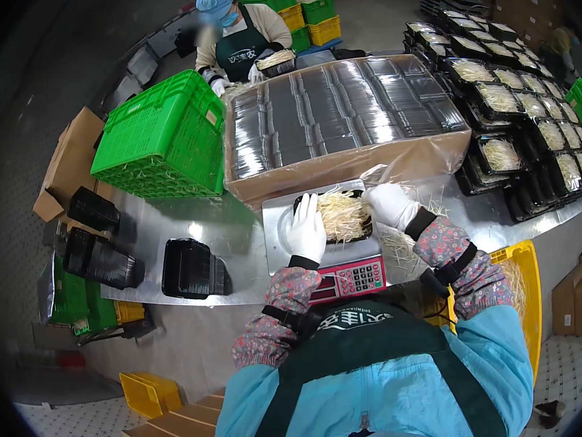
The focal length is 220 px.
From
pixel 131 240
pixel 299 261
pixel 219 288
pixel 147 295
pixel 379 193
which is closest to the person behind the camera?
pixel 379 193

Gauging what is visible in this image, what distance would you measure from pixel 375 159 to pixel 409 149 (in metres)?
0.10

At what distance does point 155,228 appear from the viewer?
886 millimetres

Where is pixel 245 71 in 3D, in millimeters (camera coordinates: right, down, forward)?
(-236, -745, 944)

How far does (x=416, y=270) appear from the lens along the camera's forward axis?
0.57m

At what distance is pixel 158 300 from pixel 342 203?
82.1 centimetres

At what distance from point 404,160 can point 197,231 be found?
755 mm

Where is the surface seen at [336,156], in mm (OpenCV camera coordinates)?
(113, -152, 529)

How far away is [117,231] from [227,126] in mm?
895

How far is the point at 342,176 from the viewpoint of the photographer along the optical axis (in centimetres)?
60.9

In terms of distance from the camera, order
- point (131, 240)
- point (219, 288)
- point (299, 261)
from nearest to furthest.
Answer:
point (299, 261) → point (219, 288) → point (131, 240)

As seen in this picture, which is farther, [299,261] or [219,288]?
[219,288]

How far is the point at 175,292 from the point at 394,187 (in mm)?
668

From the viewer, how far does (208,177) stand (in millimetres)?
755

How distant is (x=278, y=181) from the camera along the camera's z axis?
58.3 centimetres

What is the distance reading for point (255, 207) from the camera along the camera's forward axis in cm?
72.7

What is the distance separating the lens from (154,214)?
91.9cm

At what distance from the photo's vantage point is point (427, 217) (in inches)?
13.68

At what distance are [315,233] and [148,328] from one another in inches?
75.17

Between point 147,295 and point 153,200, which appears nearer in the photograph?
point 147,295

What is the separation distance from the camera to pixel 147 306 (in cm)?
157.0

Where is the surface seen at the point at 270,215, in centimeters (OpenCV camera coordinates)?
(-5.7, -0.7, 62.9)

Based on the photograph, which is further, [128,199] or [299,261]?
[128,199]
